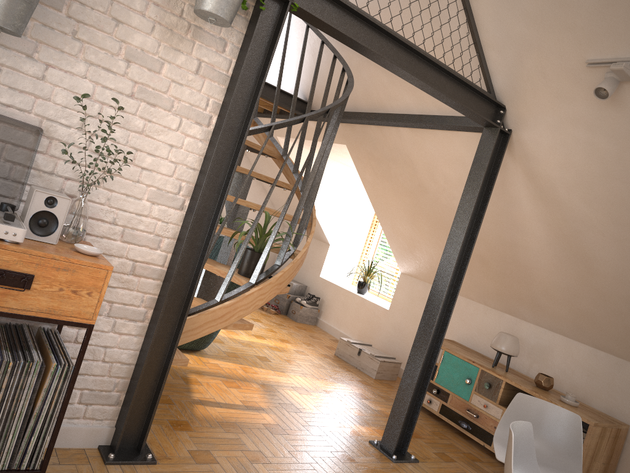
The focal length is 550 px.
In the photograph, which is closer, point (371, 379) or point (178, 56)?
point (178, 56)

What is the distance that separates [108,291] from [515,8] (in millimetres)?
2733

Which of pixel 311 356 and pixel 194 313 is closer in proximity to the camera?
pixel 194 313

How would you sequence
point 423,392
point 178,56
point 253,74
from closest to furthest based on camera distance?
point 178,56, point 253,74, point 423,392

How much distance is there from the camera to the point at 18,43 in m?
2.16

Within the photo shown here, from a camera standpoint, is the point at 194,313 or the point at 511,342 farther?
the point at 511,342

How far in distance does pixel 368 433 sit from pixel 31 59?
325 centimetres

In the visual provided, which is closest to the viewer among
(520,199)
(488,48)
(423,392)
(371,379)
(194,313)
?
(194,313)

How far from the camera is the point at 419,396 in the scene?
3797mm

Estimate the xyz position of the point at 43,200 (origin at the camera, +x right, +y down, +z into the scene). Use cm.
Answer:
(-103, -5, 206)

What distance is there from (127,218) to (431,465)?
8.89ft

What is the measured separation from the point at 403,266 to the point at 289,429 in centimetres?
305

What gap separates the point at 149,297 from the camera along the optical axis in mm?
2647

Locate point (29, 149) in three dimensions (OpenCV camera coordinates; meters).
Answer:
(-1.17, -0.26, 2.24)

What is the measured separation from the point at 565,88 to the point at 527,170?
2.53 feet

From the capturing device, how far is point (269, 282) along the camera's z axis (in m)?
3.26

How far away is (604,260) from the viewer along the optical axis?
12.6 ft

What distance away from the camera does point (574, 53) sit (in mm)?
3084

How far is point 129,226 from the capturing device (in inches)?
99.8

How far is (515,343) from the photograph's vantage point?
15.2ft

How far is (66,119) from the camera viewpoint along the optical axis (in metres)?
2.31

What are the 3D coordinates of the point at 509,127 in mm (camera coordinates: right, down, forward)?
(1351, -597, 3781)

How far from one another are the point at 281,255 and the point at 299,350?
257cm
